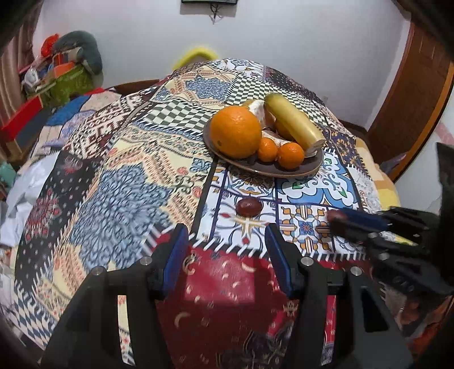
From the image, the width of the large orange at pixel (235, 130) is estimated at 6.1cm.
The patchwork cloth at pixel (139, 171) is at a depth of 19.0cm.
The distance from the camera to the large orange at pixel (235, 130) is 18.5cm.
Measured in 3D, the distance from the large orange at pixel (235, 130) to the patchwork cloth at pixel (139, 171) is 12.2cm.
